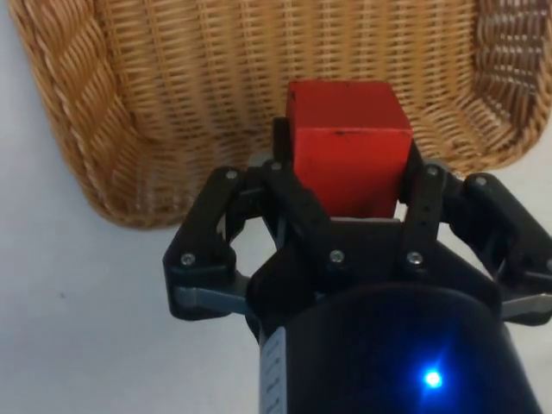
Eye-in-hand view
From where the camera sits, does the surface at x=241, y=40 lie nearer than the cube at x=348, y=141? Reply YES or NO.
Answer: NO.
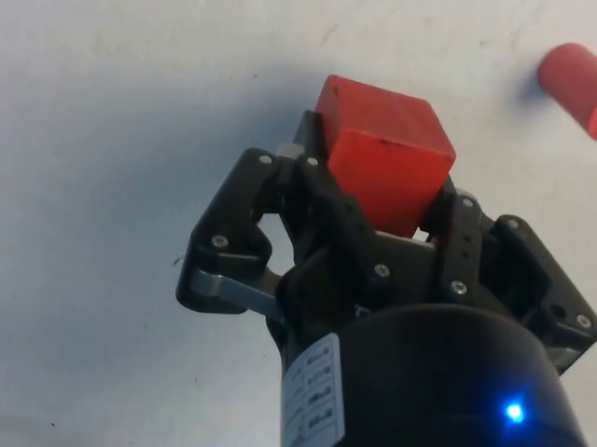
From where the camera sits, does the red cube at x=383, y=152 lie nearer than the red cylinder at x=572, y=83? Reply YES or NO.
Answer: YES.
